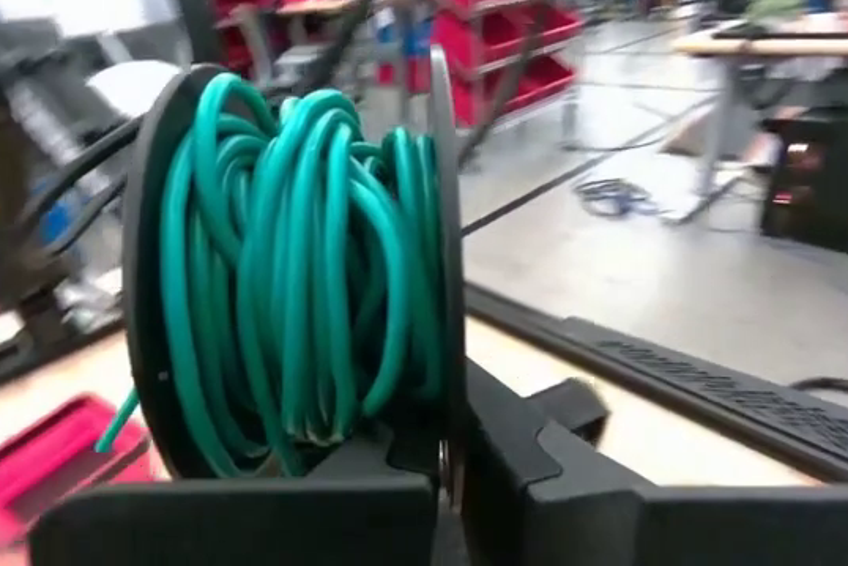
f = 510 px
(1) Is the spool at (169, 431) on the left or right of the gripper as seen in the photo?
Solution: left
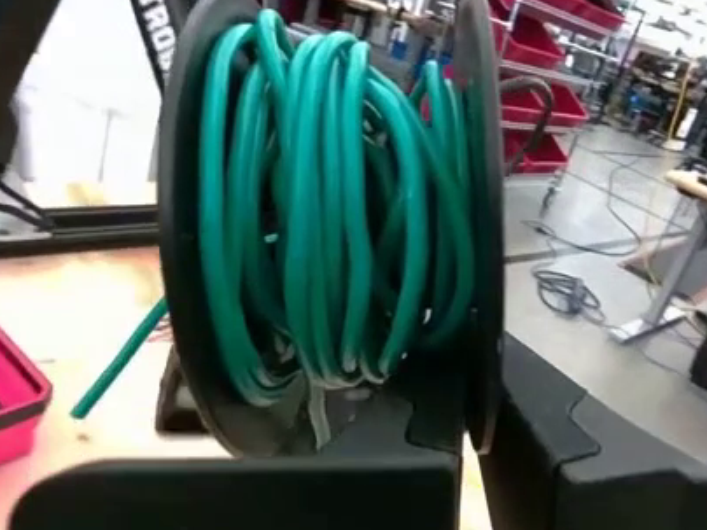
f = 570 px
(2) Is the black spool at (254, 431) on the left or right of the gripper as seen in the photo?
Solution: left
